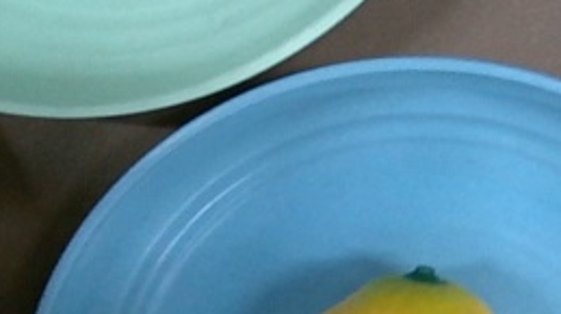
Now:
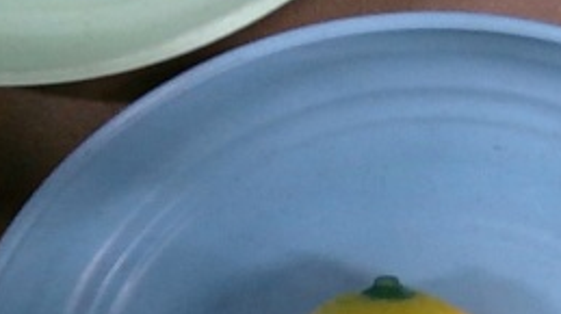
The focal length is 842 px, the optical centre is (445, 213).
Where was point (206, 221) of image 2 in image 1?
[234, 223]
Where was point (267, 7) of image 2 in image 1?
[284, 53]
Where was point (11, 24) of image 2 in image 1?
[79, 67]
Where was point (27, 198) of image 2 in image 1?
[85, 205]
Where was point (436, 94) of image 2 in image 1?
[419, 119]
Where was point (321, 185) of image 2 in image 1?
[327, 192]
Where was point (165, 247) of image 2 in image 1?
[201, 244]
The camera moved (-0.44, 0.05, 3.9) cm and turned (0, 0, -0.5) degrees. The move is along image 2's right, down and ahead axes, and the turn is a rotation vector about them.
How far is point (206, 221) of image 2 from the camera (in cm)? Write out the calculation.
Match in image 1: (234, 223)
Lens distortion: small
Without the rotation = (234, 223) rotated by (0, 0, 0.5) degrees = (234, 221)
Disparity in x = 234 − 206 = 28 px
Pixels from centre = 234 − 445 = -211 px
Depth = (focal length × move right − pixels from centre × move ahead) ÷ disparity = (842 × (-0.44) − (-211) × 3.9) ÷ 28 = (-370.48 − (-822.9)) ÷ 28 = 452.42 ÷ 28 = 16.2 cm
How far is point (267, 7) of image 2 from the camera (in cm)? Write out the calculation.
Match in image 1: (284, 53)
Lens distortion: small
Without the rotation = (284, 53) rotated by (0, 0, 0.5) degrees = (285, 52)
Disparity in y = 52 − 7 = 45 px
Pixels from centre = 52 − 213 = -161 px
Depth = (focal length × move down − pixels from centre × move ahead) ÷ disparity = (842 × 0.05 − (-161) × 3.9) ÷ 45 = (42.1 − (-627.9)) ÷ 45 = 670 ÷ 45 = 14.9 cm
